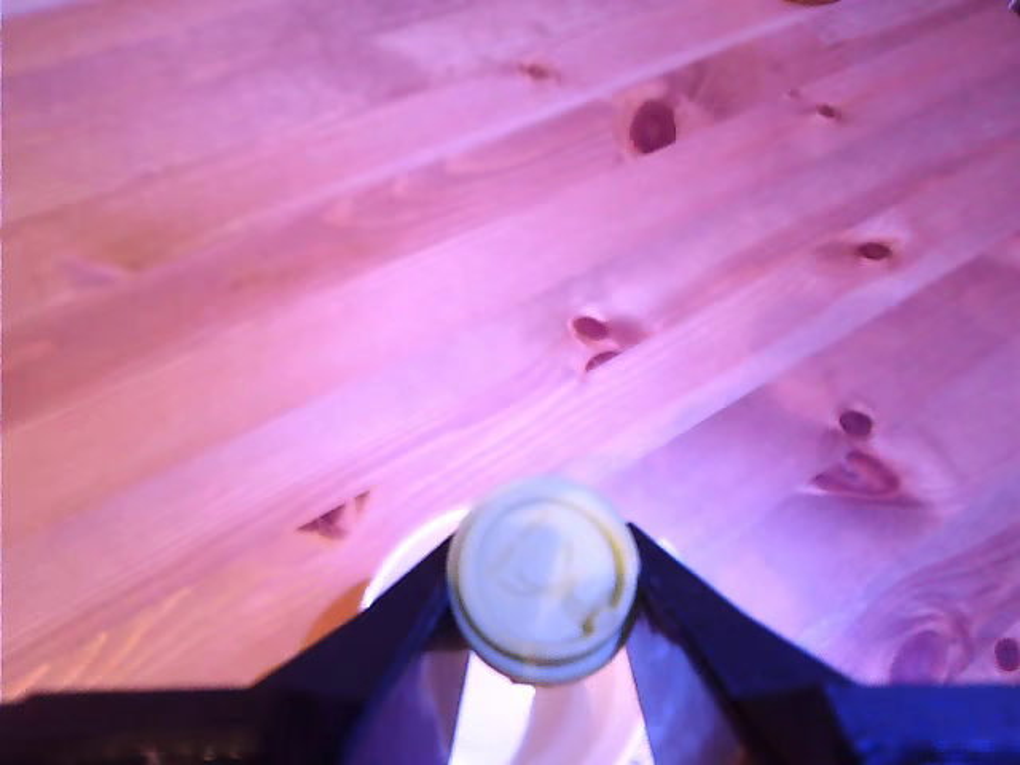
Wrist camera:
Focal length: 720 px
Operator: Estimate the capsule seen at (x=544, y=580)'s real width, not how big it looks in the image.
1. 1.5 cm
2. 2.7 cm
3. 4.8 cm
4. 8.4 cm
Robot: 2
